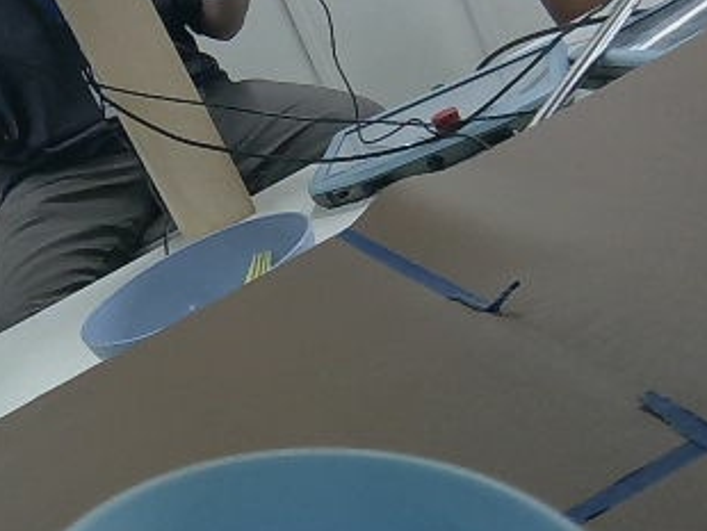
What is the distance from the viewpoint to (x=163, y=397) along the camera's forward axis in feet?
1.937

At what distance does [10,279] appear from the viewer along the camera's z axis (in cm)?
140.6

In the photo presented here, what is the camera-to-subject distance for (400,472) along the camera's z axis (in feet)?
0.620

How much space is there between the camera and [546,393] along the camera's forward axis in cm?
42.2

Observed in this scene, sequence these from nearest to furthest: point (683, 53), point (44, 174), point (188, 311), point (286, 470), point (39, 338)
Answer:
point (286, 470) → point (683, 53) → point (188, 311) → point (39, 338) → point (44, 174)

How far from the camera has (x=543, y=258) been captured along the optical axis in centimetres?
54.4

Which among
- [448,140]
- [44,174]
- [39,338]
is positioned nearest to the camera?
[448,140]

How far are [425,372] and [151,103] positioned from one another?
0.854m

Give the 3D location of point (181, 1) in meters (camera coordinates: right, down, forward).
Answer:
(-0.271, -0.415, 1.672)

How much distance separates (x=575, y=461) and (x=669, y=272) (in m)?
0.134

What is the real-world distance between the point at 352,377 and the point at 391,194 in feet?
0.832

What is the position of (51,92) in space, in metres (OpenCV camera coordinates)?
(-0.465, -0.268, 1.615)

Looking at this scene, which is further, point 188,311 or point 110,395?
point 188,311

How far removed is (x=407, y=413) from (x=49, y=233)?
3.665 ft

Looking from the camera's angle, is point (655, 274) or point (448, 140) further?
point (448, 140)

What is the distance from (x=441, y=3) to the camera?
2713mm

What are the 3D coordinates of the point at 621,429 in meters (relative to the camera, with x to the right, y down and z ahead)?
(0.093, 0.058, 0.379)

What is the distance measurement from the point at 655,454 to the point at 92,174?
1322mm

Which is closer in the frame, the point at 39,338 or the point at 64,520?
the point at 64,520

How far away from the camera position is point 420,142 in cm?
112.0

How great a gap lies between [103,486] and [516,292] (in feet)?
0.735

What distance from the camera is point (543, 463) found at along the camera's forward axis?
379 mm

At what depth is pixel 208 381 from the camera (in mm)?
584
